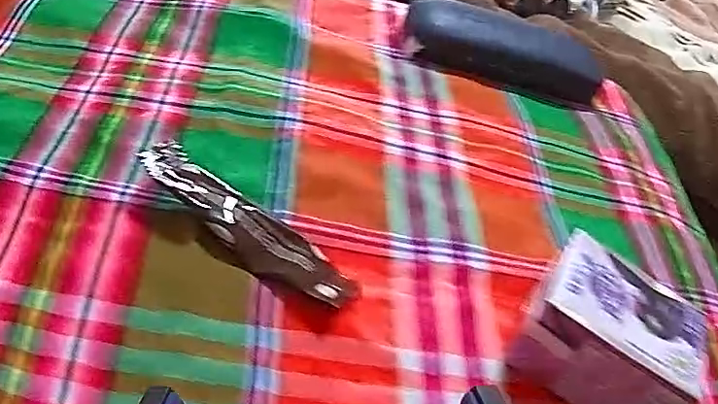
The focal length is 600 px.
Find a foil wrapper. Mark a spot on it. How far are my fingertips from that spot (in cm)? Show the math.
Where the fingertips would meet: at (325, 399), depth: about 13.1 cm
Foil wrapper: at (243, 232), depth: about 21.3 cm
Forward = object depth - fingertip depth = 21.3 - 13.1 = 8.2 cm
Right of the fingertips: about -3.0 cm
Down from the fingertips: about -3.9 cm
Total distance = sqrt(forward^2 + right^2 + down^2) = sqrt(8.2^2 + (-3.0)^2 + (-3.9)^2) = 9.6 cm
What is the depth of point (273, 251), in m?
0.213
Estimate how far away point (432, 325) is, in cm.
21.7
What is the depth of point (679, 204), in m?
0.328
